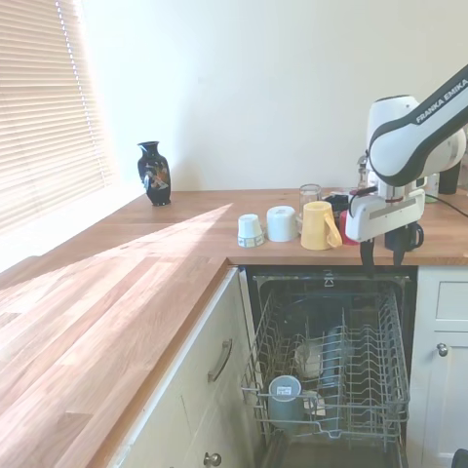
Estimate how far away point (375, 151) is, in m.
0.602
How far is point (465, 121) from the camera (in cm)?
51.4
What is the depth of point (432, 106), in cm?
53.3
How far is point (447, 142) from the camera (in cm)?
61.4
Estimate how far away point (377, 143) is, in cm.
59.9
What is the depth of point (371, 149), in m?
0.611
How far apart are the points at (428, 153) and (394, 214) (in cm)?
22.1
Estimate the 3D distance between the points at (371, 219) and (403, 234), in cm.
12.0
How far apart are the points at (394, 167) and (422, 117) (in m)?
0.081
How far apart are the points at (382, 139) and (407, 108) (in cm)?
12.1
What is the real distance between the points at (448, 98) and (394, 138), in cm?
9.1
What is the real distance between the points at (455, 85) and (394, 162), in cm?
13.0
